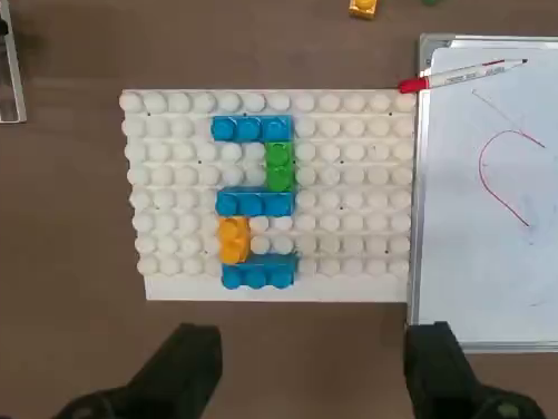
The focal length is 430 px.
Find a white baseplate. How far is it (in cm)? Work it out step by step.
Position in the image: (345, 231)
Opposite edges: (130, 196), (410, 196)
Size in the image = 410 - 130 = 280 px
Real size ≈ 36.9 cm
Depth = focal length · real size / size in the image = 430 · 36.9 / 280 = 56.7 cm
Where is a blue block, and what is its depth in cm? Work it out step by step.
Position in the image: (242, 129)
Opposite edges: (212, 129), (292, 128)
Size in the image = √((292 - 212)² + (129 - 128)²) = 80 px
Real size ≈ 9.4 cm
Depth = focal length · real size / size in the image = 430 · 9.4 / 80 = 50.5 cm
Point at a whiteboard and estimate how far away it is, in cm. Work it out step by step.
Position in the image: (514, 235)
Opposite edges: (514, 347), (533, 42)
Size in the image = √((533 - 514)² + (347 - 42)²) = 306 px
Real size ≈ 42.4 cm
Depth = focal length · real size / size in the image = 430 · 42.4 / 306 = 59.6 cm
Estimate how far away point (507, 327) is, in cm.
62.1
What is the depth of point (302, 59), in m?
0.56
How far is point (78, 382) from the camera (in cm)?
66.6
